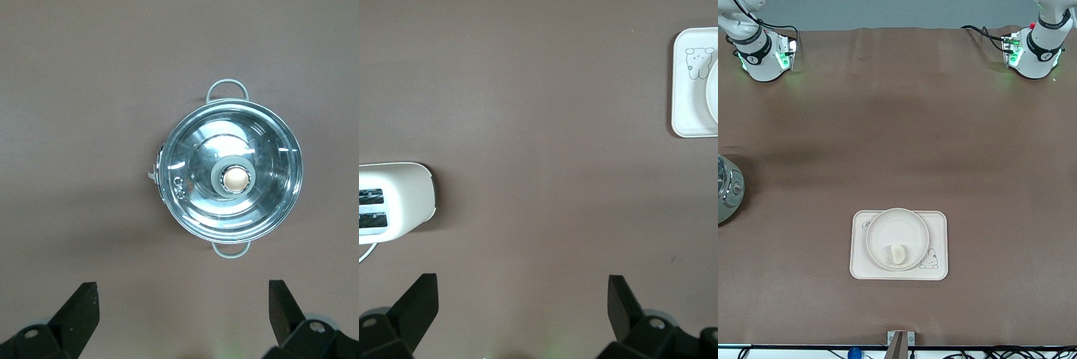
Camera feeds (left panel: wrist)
planar fingertip move to the lidded pot at pixel <229, 178>:
0.053 m right, then 0.032 m up
the lidded pot at pixel <229, 178> distance from lens:
0.432 m
